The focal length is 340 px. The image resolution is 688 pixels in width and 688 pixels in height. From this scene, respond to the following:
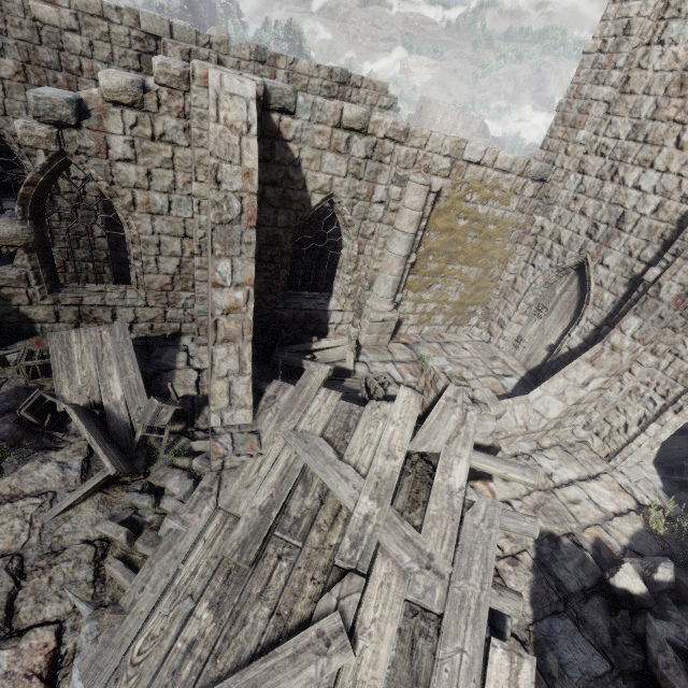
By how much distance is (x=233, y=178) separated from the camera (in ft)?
17.4

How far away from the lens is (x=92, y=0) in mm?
7852

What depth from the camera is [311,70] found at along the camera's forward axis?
10.1 meters

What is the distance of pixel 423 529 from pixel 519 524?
1394mm

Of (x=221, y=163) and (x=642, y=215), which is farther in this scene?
(x=642, y=215)

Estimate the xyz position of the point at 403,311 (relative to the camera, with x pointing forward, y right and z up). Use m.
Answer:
(11.65, 2.02, 1.11)

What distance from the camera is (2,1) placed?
745cm

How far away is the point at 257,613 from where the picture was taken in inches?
173

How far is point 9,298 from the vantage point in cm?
755

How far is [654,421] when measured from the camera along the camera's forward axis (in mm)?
8297

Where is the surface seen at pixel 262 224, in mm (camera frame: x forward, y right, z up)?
(8391, -1980, 2924)

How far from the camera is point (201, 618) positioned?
4395mm

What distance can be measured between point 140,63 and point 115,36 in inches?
25.2

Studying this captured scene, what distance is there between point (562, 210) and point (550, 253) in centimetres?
127

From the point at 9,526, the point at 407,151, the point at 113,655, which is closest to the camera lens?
the point at 113,655

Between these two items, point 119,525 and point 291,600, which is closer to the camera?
point 291,600

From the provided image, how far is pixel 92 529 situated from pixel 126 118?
7129 millimetres

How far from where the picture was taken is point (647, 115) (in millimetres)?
8406

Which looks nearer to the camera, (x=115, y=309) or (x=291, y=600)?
(x=291, y=600)

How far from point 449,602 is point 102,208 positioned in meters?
12.8

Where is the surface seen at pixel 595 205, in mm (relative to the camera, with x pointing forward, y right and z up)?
(9578, 6989, 3846)

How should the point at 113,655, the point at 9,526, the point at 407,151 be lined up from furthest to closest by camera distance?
the point at 407,151
the point at 9,526
the point at 113,655

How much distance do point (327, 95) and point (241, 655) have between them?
43.3 ft
